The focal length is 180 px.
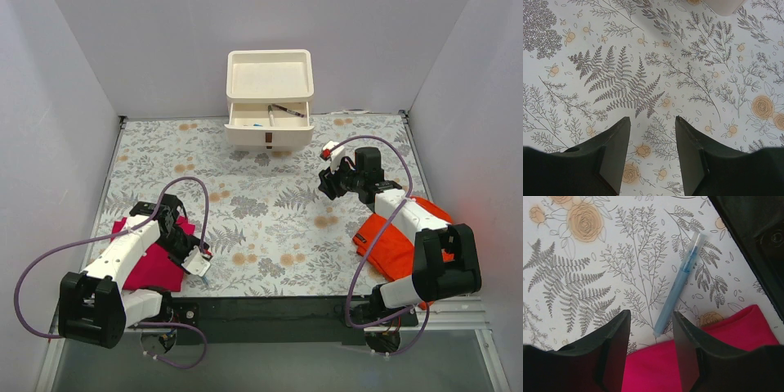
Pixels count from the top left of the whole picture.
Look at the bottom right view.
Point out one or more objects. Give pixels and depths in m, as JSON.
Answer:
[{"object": "magenta cloth", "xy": [730, 336], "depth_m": 0.177}, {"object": "thin blue pen", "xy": [680, 281], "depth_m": 0.180}]

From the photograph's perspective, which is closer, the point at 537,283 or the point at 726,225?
the point at 726,225

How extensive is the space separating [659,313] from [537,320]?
0.552ft

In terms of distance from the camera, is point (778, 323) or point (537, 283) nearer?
point (778, 323)

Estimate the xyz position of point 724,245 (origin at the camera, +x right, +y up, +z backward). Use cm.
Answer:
(6.9, 4.7, -17.4)

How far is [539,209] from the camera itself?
0.19m

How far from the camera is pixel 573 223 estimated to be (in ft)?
0.63

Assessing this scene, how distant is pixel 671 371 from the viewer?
0.22 meters

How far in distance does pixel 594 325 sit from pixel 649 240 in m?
0.12

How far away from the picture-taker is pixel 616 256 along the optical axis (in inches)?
7.63

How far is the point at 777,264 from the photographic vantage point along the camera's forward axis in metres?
0.17

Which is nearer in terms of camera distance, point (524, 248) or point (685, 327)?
point (685, 327)

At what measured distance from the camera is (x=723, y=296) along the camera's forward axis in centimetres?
18.8

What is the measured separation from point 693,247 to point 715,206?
43 mm

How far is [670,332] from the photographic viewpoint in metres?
0.21

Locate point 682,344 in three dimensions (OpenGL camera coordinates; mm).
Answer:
(16, -28, -100)

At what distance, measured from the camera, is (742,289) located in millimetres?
183

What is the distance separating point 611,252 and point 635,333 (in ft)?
0.32
